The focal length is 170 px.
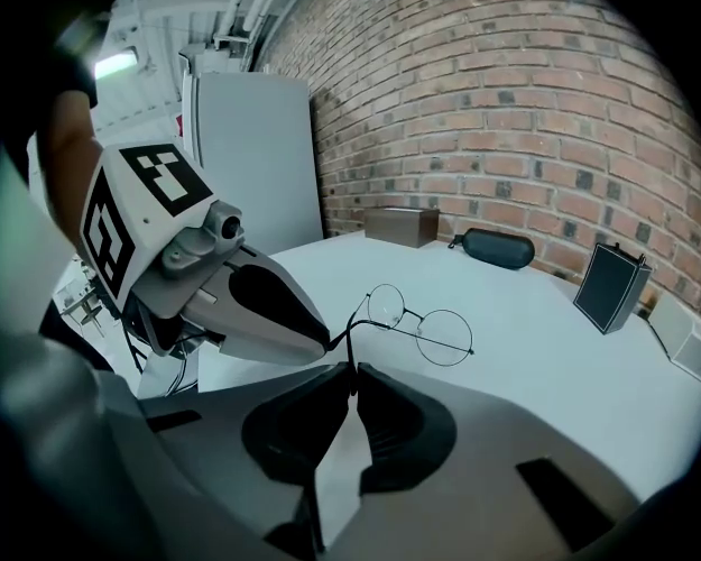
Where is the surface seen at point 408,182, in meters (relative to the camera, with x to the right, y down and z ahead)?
(0.185, -0.314, 0.480)

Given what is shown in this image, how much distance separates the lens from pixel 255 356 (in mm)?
103

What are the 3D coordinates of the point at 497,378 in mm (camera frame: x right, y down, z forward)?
(141, 96, 118)

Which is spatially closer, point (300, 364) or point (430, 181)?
point (300, 364)

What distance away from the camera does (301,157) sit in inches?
25.63

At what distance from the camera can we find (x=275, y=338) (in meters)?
0.103

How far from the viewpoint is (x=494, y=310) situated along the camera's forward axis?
0.198 meters

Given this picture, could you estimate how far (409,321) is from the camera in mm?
208

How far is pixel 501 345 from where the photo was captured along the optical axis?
0.148 m

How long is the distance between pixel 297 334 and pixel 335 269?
25.1 centimetres

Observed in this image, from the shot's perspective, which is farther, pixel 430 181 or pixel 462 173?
pixel 430 181

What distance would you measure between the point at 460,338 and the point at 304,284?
0.872 ft

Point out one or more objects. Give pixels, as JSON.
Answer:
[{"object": "glasses", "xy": [423, 323]}]

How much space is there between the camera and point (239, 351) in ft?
0.317

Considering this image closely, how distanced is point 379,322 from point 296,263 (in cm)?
28.2

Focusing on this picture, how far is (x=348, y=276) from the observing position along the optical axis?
0.327m

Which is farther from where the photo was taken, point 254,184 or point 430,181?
point 254,184

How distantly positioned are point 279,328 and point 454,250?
442mm
